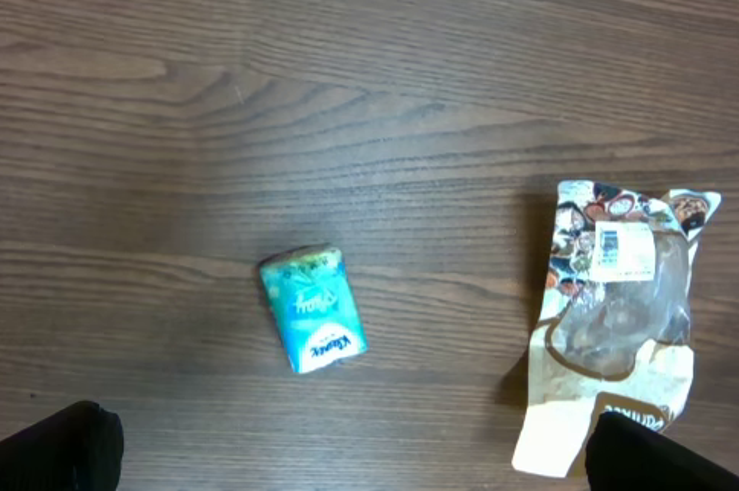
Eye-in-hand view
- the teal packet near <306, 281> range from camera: 12.2 inches.
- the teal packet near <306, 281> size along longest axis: 3.0 inches.
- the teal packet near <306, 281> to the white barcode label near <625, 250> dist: 8.2 inches.
